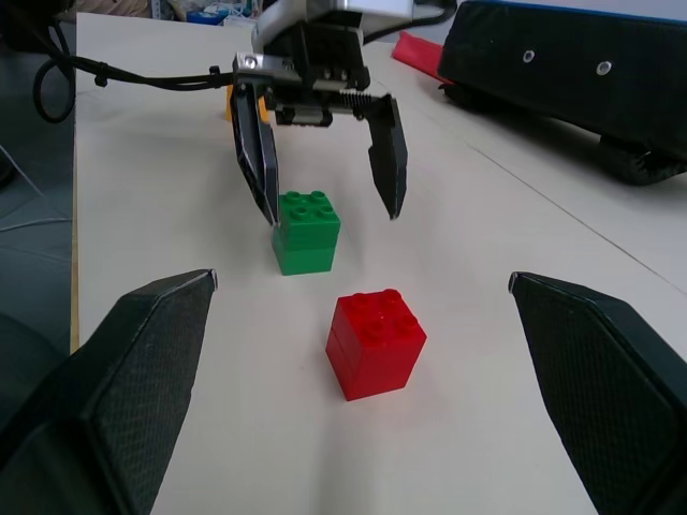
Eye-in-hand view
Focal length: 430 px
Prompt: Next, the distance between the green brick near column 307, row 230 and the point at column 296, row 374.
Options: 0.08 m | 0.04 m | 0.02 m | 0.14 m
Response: 0.08 m

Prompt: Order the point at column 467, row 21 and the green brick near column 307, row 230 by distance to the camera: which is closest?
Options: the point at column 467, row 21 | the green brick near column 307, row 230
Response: the green brick near column 307, row 230

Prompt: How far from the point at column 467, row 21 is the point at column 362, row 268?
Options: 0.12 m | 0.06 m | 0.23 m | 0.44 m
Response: 0.44 m

